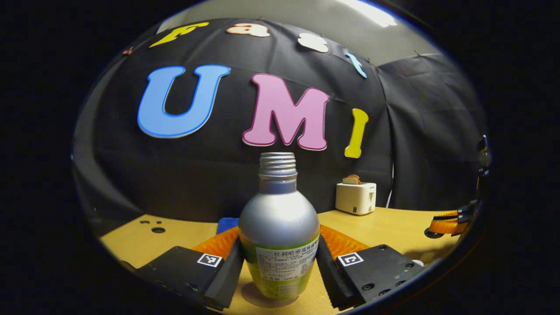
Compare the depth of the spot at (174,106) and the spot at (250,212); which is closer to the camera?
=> The spot at (250,212).
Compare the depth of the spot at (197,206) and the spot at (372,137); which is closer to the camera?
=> The spot at (197,206).
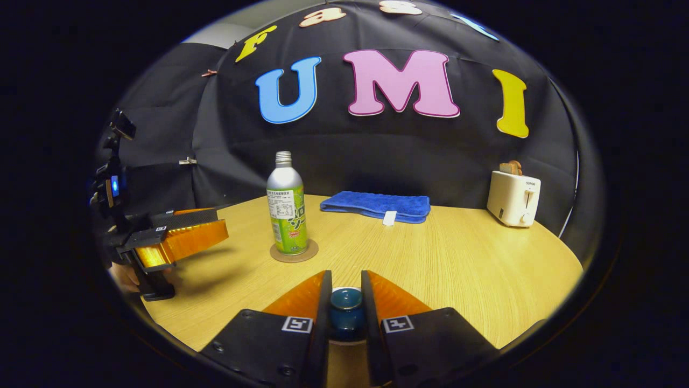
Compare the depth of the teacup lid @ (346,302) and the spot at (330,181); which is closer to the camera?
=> The teacup lid @ (346,302).
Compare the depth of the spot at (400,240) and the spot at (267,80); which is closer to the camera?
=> The spot at (400,240).
